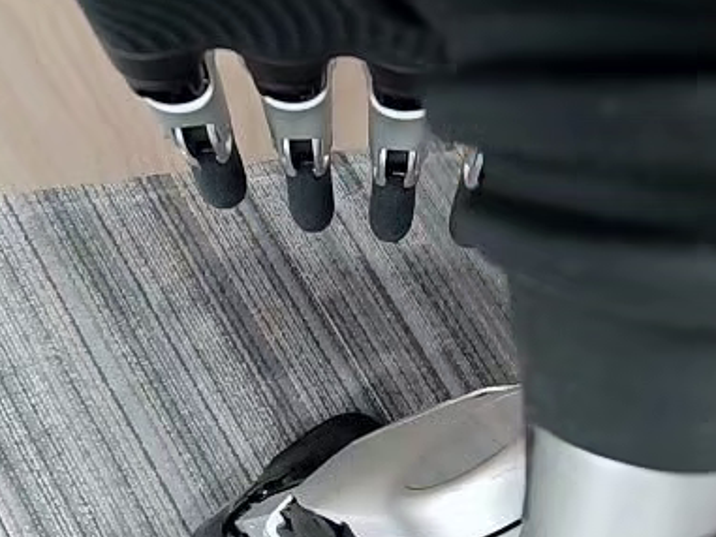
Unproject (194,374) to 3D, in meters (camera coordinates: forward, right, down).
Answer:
(0.495, -0.140, 0.091)

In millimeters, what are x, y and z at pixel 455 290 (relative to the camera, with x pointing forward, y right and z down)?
(560, 91, 21)

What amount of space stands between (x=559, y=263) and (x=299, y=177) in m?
0.134

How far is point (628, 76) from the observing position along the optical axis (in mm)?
53

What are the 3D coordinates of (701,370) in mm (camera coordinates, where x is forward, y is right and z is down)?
(61, 36, 11)

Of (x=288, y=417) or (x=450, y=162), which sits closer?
(x=288, y=417)

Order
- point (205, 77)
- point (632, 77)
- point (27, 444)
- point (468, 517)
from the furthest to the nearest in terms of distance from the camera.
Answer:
1. point (27, 444)
2. point (468, 517)
3. point (205, 77)
4. point (632, 77)

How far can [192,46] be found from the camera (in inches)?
3.38

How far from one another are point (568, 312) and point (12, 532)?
51.0cm

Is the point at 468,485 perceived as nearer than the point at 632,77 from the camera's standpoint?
No

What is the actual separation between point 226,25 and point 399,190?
0.354 ft

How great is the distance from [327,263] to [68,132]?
0.228 meters

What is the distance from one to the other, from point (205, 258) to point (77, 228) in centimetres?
11.2

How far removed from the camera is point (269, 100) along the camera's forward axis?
0.500 feet

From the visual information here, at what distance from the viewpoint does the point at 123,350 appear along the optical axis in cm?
49.4

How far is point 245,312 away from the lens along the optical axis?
0.521 metres

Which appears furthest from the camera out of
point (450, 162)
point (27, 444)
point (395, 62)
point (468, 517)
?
point (450, 162)

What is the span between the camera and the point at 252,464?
47.5cm

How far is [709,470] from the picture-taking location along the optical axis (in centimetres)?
6.8

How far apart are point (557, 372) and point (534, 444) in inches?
0.61

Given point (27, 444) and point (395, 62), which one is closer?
point (395, 62)

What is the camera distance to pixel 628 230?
59 mm

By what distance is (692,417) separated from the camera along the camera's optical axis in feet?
0.211
